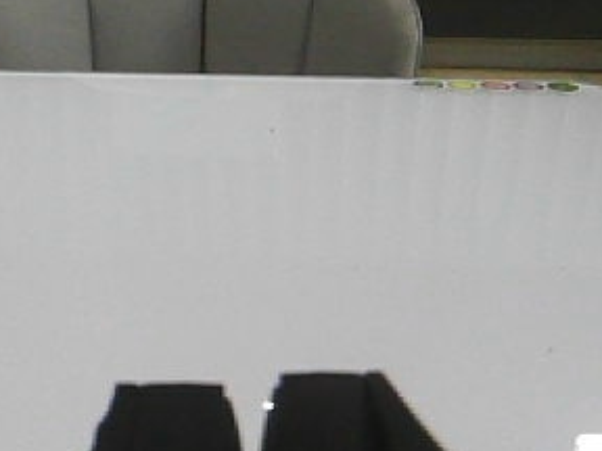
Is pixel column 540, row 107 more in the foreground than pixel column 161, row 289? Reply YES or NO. NO
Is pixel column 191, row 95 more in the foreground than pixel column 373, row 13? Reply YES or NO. YES
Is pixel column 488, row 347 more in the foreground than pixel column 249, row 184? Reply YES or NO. YES
